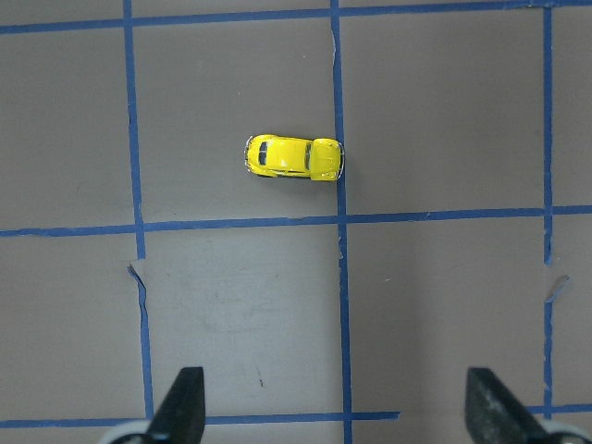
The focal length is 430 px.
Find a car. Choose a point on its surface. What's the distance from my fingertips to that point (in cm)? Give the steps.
Where the fingertips would meet: at (331, 377), depth ≈ 16.0 cm
Car: at (293, 157), depth ≈ 46.3 cm
Forward = object depth - fingertip depth = 46.3 - 16.0 = 30.3 cm
Right of the fingertips ≈ -1.9 cm
Down from the fingertips ≈ -12.7 cm
Straight-line distance = sqrt(forward^2 + right^2 + down^2) = sqrt(30.3^2 + (-1.9)^2 + (-12.7)^2) = 32.9 cm
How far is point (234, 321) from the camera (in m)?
0.513
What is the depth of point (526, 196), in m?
0.500
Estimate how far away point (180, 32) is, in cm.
49.3
